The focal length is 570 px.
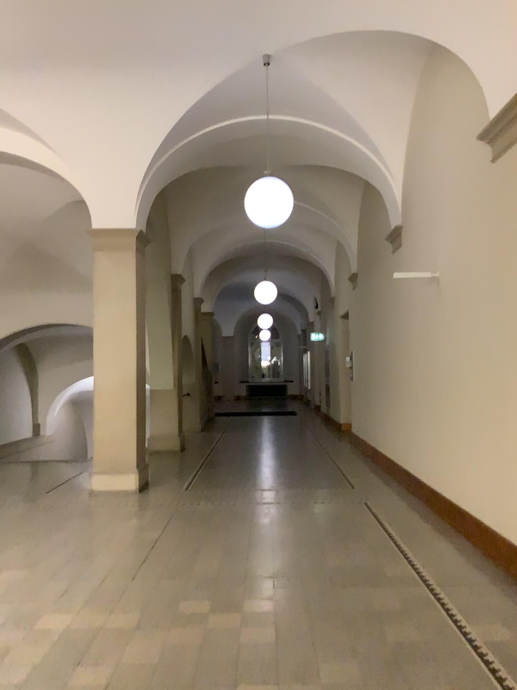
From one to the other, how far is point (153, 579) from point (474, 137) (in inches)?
164

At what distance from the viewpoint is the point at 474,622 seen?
3311 millimetres

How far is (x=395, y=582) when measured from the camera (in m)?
3.91

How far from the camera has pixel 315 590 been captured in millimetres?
3781

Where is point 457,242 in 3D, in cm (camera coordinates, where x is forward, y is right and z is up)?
(498, 175, 83)

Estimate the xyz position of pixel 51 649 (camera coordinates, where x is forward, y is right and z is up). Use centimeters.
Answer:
(302, -109, -165)

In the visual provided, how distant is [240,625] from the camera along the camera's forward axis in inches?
130

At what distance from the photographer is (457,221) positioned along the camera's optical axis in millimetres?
4977

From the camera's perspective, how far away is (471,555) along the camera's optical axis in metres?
4.47

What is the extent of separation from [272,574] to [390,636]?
1.10 meters

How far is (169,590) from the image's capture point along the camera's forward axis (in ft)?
12.4

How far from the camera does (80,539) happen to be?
482 cm

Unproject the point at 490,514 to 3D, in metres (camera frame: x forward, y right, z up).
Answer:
(4.83, 1.97, -1.50)

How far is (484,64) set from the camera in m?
4.11
